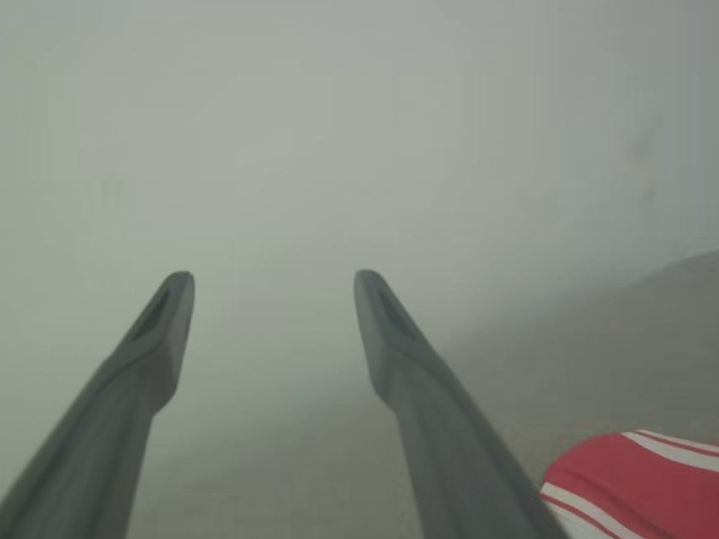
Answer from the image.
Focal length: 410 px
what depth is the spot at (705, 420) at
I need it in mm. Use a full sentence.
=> Looking through the camera, the spot at (705, 420) is about 339 mm away.
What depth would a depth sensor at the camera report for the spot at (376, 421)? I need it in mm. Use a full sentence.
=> The picture puts the spot at (376, 421) at a depth of 380 mm.
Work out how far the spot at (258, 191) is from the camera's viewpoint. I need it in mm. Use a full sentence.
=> Looking through the camera, the spot at (258, 191) is about 415 mm away.
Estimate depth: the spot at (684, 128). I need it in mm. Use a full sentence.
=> The spot at (684, 128) lies at roughly 647 mm from the camera.
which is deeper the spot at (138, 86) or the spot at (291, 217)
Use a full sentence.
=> In this photo, of the spot at (138, 86) and the spot at (291, 217), the more distant one is the spot at (291, 217).
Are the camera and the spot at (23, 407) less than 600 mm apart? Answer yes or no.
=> yes
